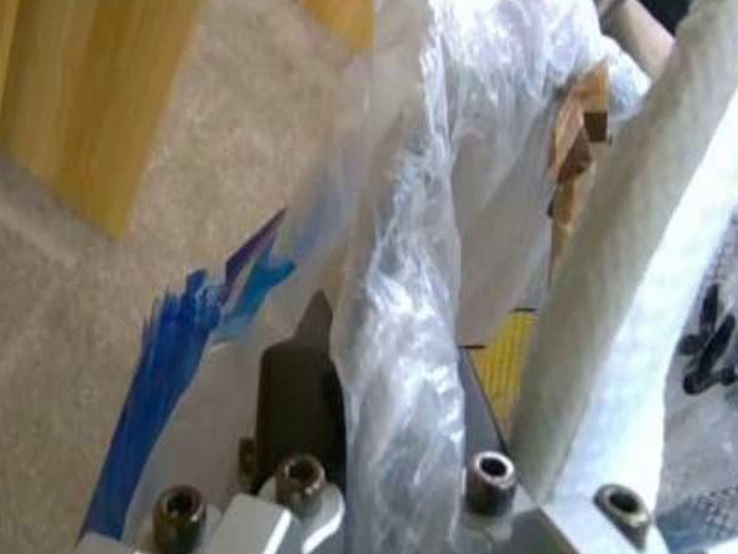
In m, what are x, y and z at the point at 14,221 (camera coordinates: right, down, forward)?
(-0.376, -0.046, 0.603)

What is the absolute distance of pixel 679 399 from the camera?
0.252m

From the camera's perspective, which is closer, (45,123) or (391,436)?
(391,436)

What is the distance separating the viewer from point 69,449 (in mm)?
532

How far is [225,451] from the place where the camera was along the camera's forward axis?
11.2cm

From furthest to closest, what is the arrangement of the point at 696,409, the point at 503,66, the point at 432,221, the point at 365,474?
the point at 696,409
the point at 503,66
the point at 432,221
the point at 365,474

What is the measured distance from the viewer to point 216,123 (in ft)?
2.877

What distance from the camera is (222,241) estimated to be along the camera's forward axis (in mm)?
766

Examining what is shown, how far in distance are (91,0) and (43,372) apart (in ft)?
0.870

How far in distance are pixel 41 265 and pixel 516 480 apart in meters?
0.618

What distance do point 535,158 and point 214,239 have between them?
62.7cm

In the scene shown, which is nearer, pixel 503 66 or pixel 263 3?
pixel 503 66

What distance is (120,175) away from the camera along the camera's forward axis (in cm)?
62.1

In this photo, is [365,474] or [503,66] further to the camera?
[503,66]

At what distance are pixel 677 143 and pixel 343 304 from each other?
5.2cm

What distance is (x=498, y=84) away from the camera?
0.487 feet

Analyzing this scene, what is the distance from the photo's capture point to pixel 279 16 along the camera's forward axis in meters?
1.139

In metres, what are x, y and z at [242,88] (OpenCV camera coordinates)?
(-0.203, -0.224, 0.957)

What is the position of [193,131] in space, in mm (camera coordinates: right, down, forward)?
(-248, -153, 839)

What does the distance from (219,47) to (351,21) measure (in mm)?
322

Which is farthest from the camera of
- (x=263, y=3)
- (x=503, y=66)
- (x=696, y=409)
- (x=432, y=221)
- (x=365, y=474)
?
(x=263, y=3)

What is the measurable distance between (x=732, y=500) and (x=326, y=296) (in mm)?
207

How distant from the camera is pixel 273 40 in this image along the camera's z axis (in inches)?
42.75
